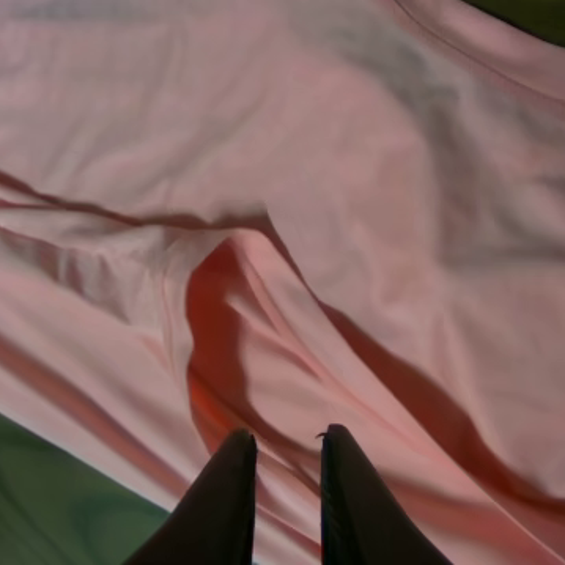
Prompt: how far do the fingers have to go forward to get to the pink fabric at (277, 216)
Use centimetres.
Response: Around 14.5 centimetres

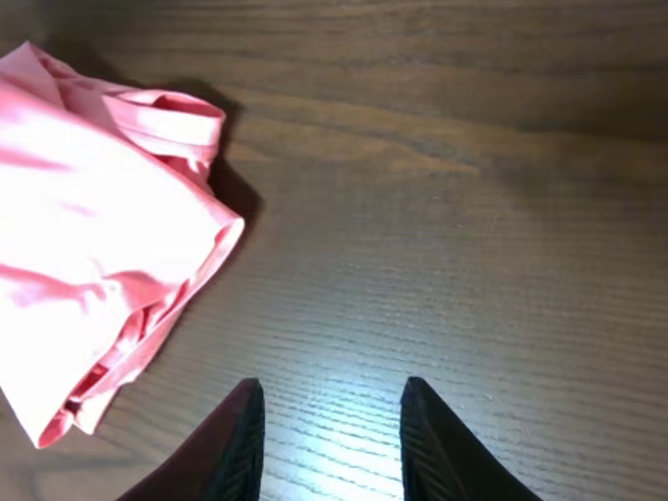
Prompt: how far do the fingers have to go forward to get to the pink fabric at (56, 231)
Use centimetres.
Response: Around 15.8 centimetres

